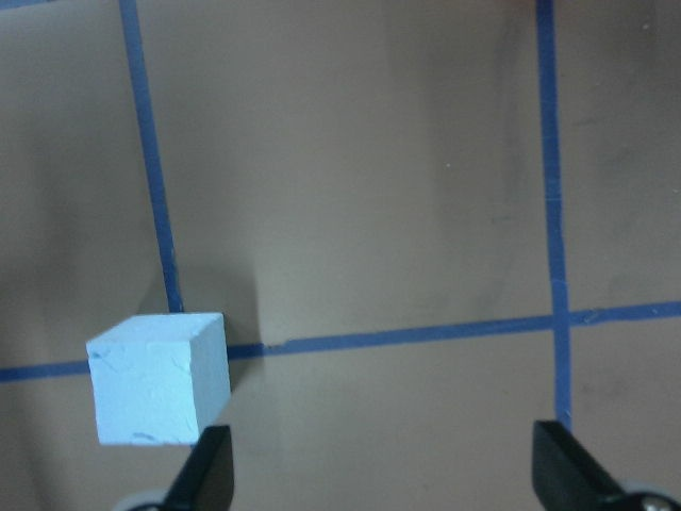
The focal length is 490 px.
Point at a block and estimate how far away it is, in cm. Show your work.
Location: (160, 373)
Endpoints: (93, 386), (228, 373)
Size in the image = √((228 - 93)² + (386 - 373)²) = 136 px
Real size ≈ 8.0 cm
Depth = focal length · real size / size in the image = 490 · 8.0 / 136 = 28.8 cm
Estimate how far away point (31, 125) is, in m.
0.31
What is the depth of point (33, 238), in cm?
32.5
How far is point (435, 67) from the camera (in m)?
0.29
